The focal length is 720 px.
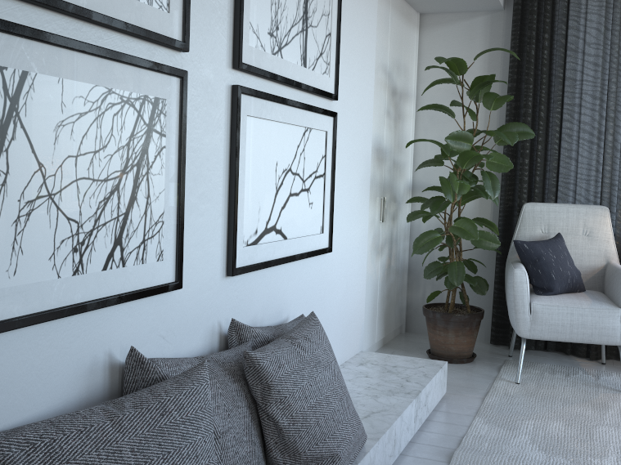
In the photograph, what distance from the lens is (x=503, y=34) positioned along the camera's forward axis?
4050 mm

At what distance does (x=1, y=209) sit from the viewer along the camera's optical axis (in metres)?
1.22

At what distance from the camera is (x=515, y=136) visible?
3.17 meters

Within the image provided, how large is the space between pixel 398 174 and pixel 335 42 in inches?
58.5

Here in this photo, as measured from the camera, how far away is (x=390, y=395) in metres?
2.57

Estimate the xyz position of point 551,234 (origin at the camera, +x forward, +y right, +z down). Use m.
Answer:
(3.73, 1.25, 0.01)

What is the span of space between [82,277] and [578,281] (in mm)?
2707

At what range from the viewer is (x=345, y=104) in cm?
282

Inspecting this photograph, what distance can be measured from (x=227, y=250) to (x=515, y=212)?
2.42 meters

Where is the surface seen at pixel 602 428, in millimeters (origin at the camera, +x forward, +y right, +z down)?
(2733, 1108, 744)

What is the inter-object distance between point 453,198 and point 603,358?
3.92 feet

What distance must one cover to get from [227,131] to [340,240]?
1.02 m

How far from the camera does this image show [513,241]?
11.5 feet

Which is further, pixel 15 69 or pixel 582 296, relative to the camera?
pixel 582 296

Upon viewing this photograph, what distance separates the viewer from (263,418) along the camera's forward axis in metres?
1.76

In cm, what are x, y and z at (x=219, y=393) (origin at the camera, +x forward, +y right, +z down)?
(167, -21, 37)

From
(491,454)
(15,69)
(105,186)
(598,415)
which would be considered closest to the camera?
(15,69)

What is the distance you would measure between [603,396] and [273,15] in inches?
86.3

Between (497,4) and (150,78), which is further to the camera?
(497,4)

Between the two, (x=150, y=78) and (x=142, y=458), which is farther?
(x=150, y=78)

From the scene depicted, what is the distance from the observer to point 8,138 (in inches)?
48.3

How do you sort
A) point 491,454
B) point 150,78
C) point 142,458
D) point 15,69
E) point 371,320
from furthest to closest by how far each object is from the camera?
point 371,320 → point 491,454 → point 150,78 → point 142,458 → point 15,69

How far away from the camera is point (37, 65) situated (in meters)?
1.28
